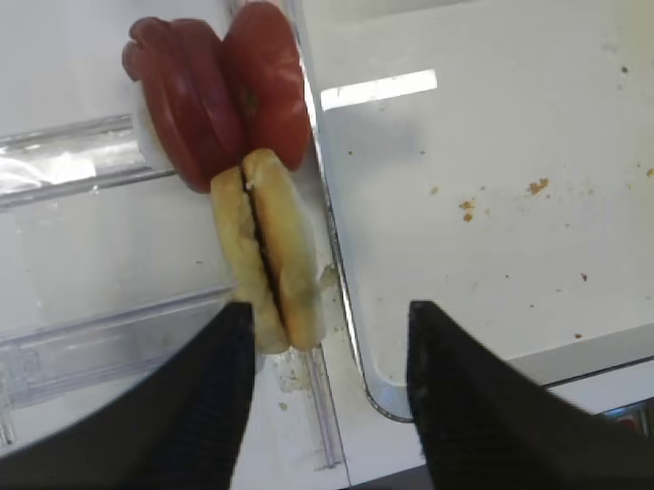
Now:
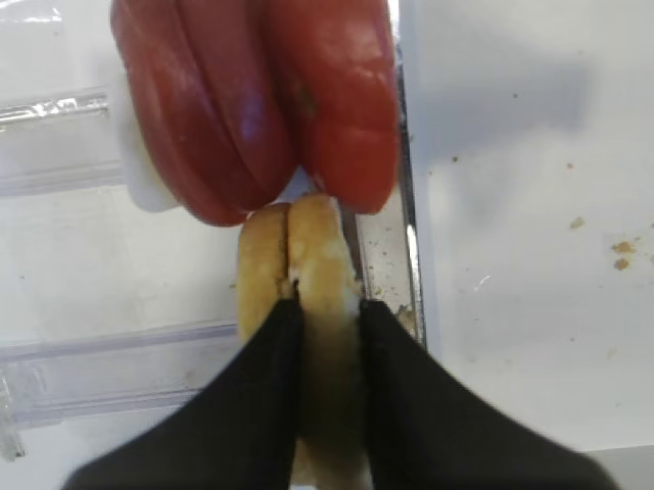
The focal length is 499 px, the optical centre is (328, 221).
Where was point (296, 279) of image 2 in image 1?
[252, 185]
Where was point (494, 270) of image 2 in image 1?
[386, 228]
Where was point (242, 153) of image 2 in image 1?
[214, 126]
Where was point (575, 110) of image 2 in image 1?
[419, 117]
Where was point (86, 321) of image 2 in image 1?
[80, 301]
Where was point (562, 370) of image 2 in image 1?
[445, 300]
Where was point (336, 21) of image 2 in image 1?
[267, 46]
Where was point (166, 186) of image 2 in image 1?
[164, 152]
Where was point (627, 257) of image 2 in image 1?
[470, 212]
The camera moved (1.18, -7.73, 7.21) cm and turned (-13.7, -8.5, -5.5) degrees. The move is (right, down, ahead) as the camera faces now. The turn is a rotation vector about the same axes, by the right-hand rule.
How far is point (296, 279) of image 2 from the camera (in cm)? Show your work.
Same point in image 1: (252, 185)
Lens distortion: small
Without the rotation = (252, 185) rotated by (13.7, 8.5, 5.5) degrees = (335, 58)
Disparity in y = 58 - 279 = -221 px
Pixels from centre = 58 - 221 = -163 px
Depth = (focal length * move down - pixels from centre * move ahead) / disparity = (499 * (-7.73) - (-163) * 7.21) / (-221) = (-3857.27 - (-1175.23)) / (-221) = -2682.04 / (-221) = 12.1 cm
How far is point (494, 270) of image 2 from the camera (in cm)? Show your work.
Same point in image 1: (386, 228)
Lens distortion: small
Without the rotation = (386, 228) rotated by (13.7, 8.5, 5.5) degrees = (471, 115)
Disparity in y = 115 - 270 = -155 px
Pixels from centre = 115 - 221 = -106 px
Depth = (focal length * move down - pixels from centre * move ahead) / disparity = (499 * (-7.73) - (-106) * 7.21) / (-155) = (-3857.27 - (-764.26)) / (-155) = -3093.01 / (-155) = 20.0 cm
